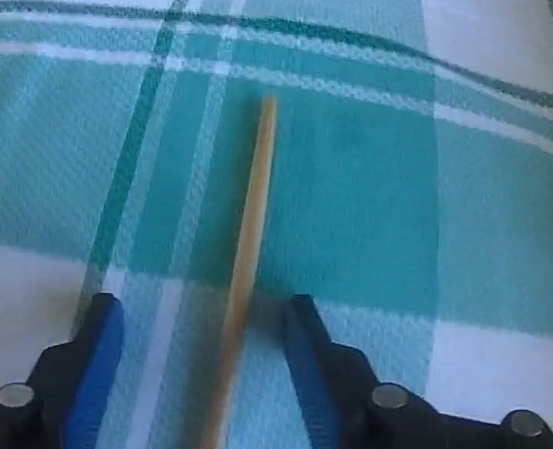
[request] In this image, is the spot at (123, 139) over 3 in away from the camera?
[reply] yes
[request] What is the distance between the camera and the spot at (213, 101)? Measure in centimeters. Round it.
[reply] About 15 cm.
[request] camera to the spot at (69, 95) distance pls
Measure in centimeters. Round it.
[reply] About 14 cm.
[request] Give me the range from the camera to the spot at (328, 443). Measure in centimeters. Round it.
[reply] I'd estimate 8 cm.
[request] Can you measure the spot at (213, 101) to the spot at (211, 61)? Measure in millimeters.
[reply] roughly 17 mm
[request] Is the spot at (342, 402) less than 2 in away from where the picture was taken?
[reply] no
